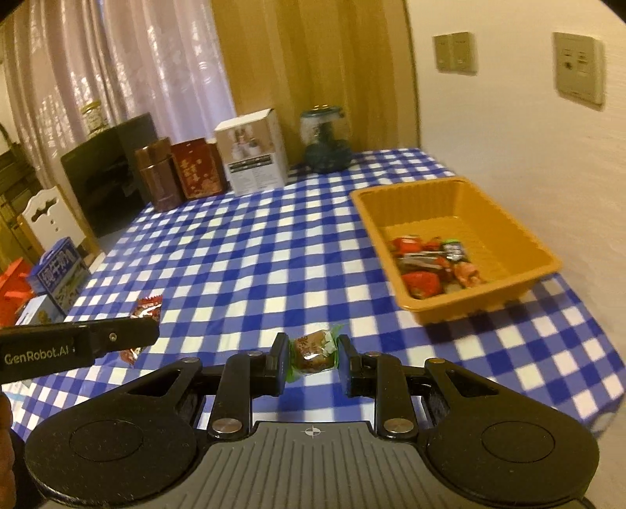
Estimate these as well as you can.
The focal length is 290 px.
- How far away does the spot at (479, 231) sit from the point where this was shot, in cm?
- The spot at (479, 231) sits about 41.1 centimetres away.
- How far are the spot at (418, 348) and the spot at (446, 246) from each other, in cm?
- I get 16.4 centimetres.
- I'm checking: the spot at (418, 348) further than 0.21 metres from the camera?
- yes
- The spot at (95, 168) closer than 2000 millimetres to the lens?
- yes
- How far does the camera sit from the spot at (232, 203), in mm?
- The camera is 681 millimetres from the spot at (232, 203).
